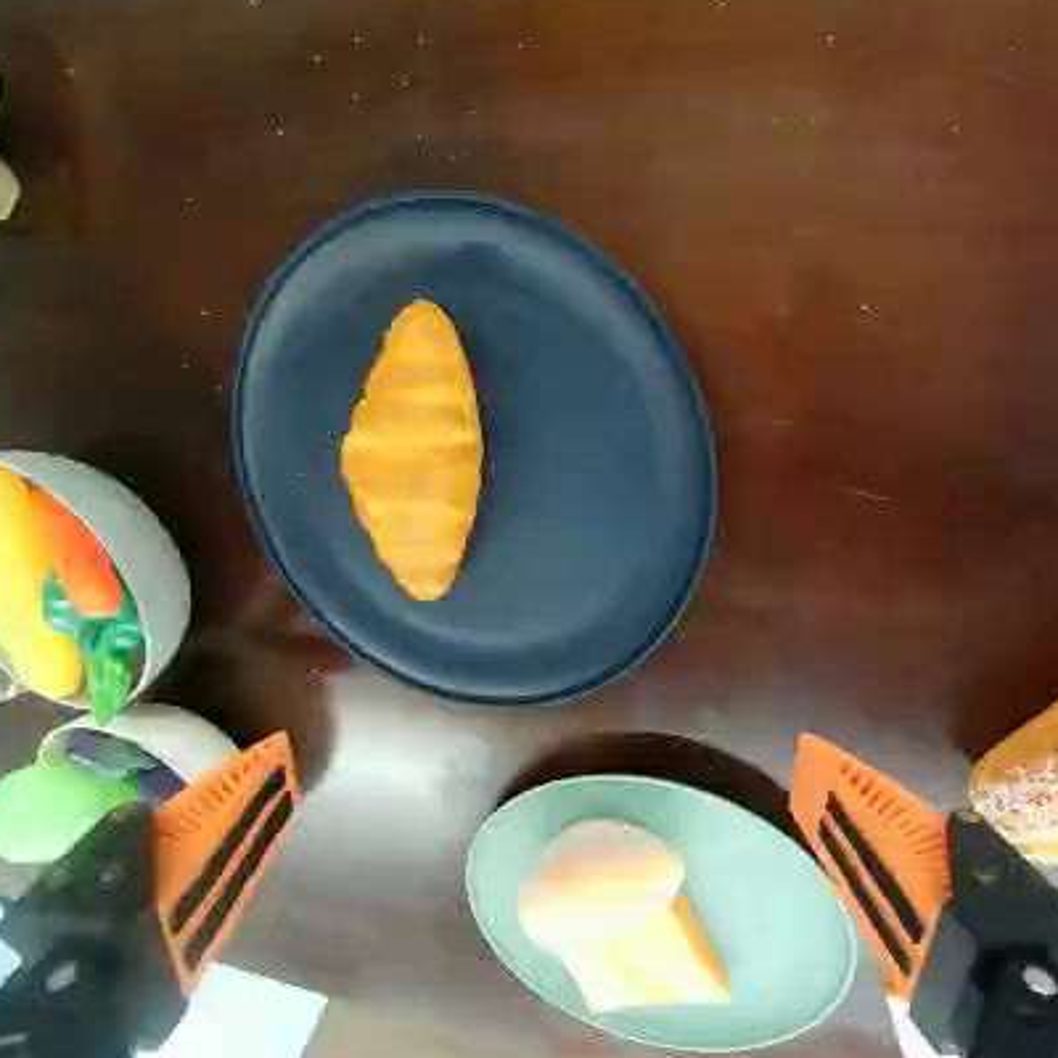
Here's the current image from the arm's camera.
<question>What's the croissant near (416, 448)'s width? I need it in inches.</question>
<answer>approximately 2.6 in</answer>
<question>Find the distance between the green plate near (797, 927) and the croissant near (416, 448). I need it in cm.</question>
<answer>approximately 35.7 cm</answer>
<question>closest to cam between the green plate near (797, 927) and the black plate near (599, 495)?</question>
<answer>the black plate</answer>
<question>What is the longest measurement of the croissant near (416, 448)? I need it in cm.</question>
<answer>approximately 13.7 cm</answer>
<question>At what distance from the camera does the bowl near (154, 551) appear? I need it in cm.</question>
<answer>approximately 36.5 cm</answer>
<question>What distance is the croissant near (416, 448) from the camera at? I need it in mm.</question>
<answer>approximately 282 mm</answer>
